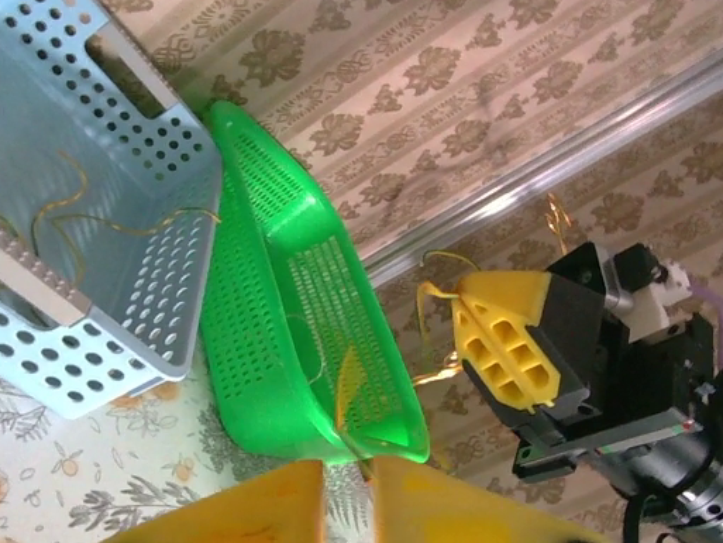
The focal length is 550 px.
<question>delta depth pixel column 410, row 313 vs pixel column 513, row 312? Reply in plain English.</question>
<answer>My estimate is 66.0 cm.</answer>
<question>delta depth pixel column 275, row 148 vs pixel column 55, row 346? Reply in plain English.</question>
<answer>My estimate is 36.9 cm.</answer>
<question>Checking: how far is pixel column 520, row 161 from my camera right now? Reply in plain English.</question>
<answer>Its depth is about 86.0 cm.</answer>
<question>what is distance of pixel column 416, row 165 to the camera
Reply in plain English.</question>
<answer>Roughly 78.5 cm.</answer>
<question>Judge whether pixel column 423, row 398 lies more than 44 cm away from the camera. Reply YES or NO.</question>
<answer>YES.</answer>
